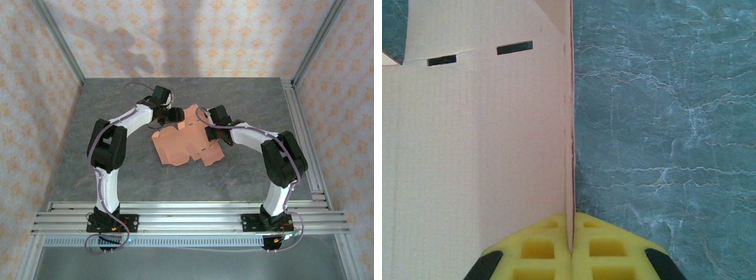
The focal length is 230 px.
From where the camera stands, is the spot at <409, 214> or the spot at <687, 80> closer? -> The nearer one is the spot at <409, 214>.
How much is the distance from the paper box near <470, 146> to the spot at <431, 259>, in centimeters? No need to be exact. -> Just about 6 centimeters.
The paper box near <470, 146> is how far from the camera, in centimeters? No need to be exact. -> Approximately 12 centimeters.
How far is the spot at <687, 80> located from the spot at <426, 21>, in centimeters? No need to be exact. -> Straight line: 17 centimeters.
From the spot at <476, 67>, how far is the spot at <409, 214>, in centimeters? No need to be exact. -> It's about 8 centimeters.
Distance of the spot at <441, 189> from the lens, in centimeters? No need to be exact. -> Maybe 12 centimeters.
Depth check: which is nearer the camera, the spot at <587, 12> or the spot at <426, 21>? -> The spot at <426, 21> is closer.
